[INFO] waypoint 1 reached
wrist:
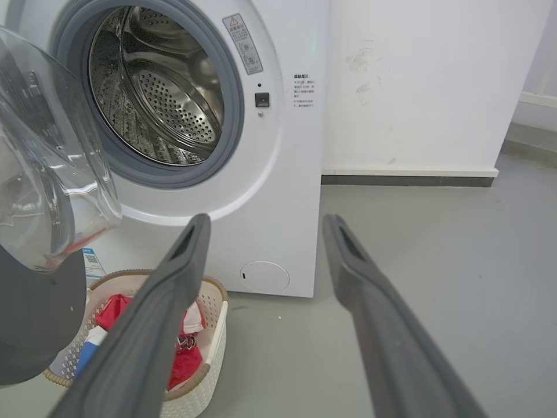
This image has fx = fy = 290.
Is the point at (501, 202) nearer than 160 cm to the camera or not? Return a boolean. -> true
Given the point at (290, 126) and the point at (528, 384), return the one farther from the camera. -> point at (528, 384)
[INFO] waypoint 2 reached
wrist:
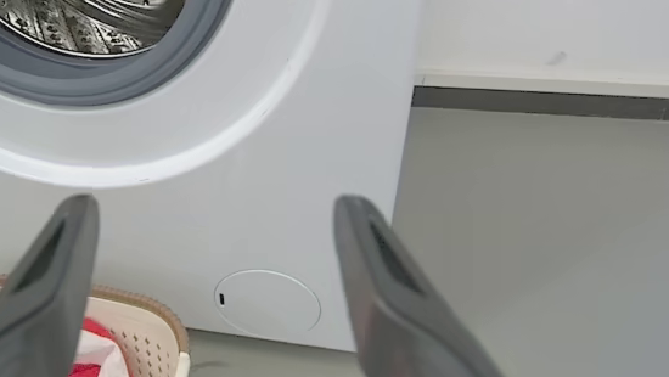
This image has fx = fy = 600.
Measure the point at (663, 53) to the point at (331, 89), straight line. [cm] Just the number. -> 82.6
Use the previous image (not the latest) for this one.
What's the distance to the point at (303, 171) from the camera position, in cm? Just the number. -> 49.5
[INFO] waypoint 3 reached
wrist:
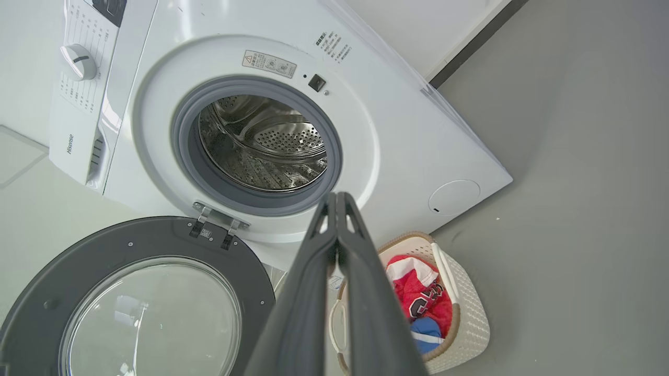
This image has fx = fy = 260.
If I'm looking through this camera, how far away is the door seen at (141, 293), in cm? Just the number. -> 48.4
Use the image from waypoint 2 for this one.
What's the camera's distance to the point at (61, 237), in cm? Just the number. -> 8.8
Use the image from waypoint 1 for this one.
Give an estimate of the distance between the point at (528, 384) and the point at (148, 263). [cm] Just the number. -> 82.2
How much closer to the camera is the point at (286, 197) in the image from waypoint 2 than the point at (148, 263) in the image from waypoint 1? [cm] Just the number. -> 12.0
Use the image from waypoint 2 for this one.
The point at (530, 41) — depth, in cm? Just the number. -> 108.8
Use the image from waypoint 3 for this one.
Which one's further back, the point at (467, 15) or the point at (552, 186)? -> point at (467, 15)
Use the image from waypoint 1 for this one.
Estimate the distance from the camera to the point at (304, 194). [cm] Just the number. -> 52.2
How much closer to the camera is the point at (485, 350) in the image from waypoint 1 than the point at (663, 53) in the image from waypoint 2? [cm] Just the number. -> 48.8
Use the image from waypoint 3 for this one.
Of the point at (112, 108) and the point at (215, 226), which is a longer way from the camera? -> point at (215, 226)
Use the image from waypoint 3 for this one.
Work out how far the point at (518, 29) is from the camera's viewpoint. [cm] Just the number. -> 79.9
